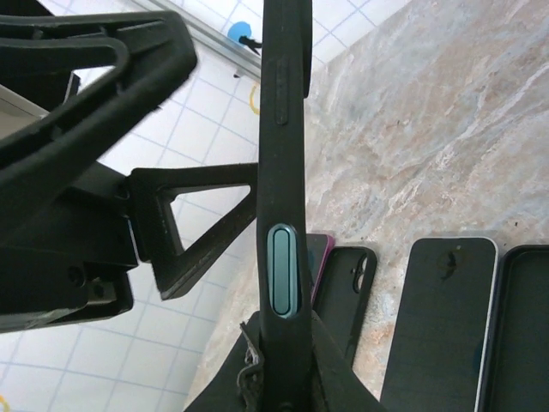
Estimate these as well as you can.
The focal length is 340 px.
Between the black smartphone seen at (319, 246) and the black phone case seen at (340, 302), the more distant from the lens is the black smartphone.
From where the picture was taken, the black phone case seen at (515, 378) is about 18 cm away.
